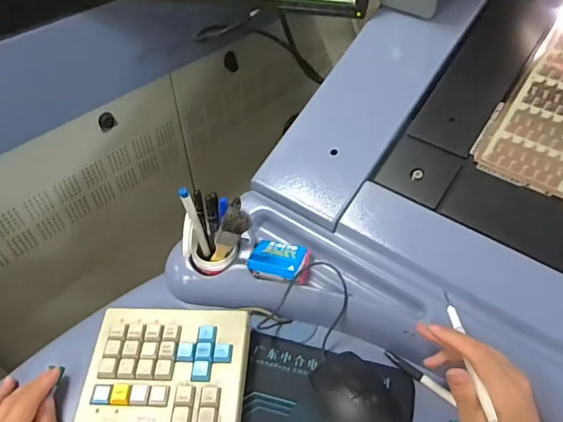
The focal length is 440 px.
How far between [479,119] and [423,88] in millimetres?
79

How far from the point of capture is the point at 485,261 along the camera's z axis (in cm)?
45.1

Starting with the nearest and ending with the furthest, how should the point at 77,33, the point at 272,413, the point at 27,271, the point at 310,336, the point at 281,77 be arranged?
the point at 272,413
the point at 310,336
the point at 77,33
the point at 27,271
the point at 281,77

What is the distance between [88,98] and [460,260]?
2.228 feet

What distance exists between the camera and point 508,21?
0.571m

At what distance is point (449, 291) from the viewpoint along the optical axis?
0.452 m

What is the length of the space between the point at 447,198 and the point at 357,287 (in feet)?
0.458

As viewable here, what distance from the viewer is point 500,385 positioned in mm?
352

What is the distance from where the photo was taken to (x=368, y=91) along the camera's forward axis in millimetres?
567

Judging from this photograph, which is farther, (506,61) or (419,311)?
(506,61)

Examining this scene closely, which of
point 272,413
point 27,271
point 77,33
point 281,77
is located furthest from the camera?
point 281,77

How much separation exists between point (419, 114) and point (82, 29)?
21.22 inches

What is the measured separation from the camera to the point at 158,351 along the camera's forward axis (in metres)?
0.453

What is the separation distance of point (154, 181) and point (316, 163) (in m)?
0.621

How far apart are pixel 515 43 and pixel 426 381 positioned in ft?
1.392

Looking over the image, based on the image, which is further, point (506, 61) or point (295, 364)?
point (506, 61)

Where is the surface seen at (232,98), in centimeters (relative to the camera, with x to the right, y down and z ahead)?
(-12.2, -27.8, 111.5)

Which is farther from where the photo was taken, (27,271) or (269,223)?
(27,271)

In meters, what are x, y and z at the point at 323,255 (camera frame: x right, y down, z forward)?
(0.049, 0.052, 0.509)

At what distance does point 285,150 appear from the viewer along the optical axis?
0.568m

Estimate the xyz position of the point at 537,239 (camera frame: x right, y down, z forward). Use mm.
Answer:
(263, 29, 450)

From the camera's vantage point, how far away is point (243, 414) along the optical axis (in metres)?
0.443

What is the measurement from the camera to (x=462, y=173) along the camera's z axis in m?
0.497
